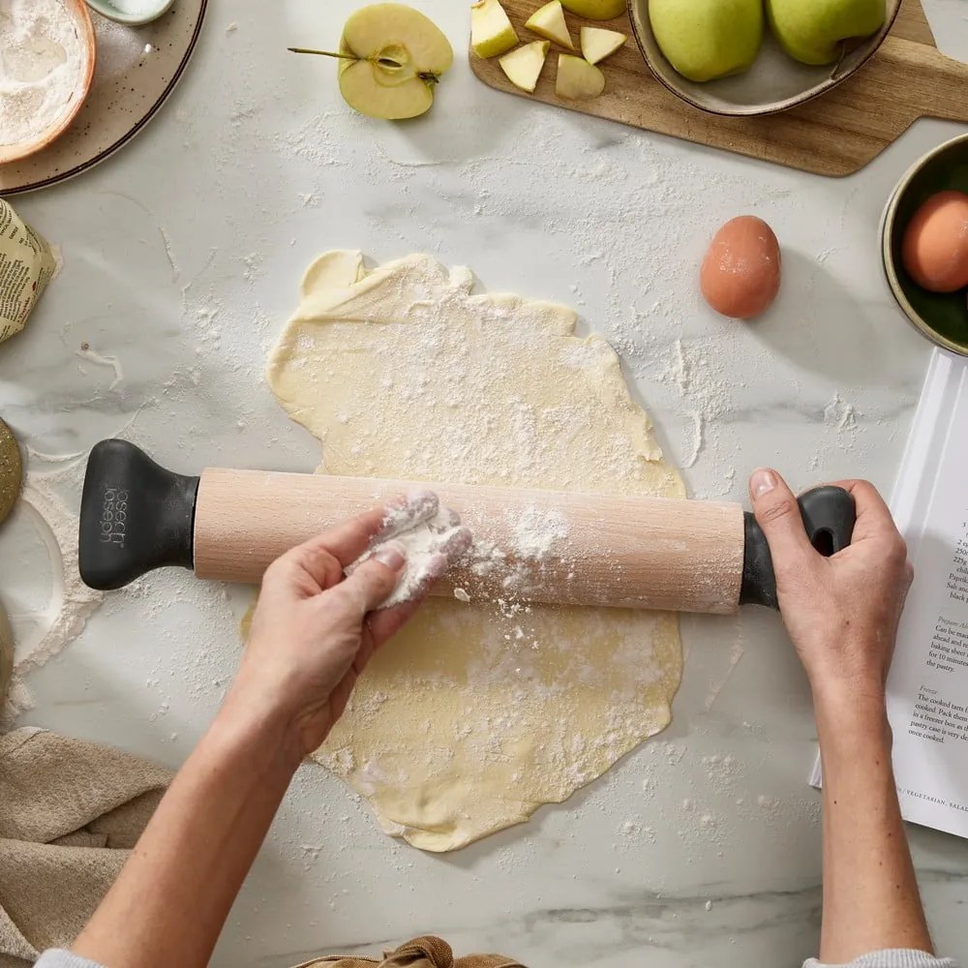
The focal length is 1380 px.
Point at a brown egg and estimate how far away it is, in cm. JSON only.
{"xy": [741, 268], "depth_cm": 75.1}
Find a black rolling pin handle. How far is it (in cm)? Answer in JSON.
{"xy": [134, 516], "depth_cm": 71.9}
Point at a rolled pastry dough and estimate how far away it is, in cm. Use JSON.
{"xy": [481, 426], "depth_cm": 76.2}
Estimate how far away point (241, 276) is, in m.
0.773
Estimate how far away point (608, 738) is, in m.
0.761
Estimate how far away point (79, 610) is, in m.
0.763
